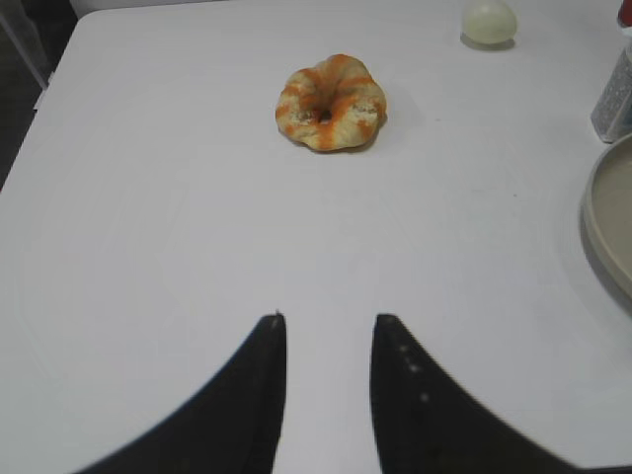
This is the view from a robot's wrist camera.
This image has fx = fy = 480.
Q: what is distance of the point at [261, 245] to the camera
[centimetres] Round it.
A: About 38 cm
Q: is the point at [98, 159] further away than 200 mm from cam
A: Yep
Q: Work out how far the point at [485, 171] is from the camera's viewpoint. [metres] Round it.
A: About 0.42 m
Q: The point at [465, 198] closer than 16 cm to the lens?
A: Nope
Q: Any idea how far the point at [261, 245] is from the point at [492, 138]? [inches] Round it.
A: About 9 in
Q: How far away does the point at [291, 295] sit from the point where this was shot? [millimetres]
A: About 352 mm
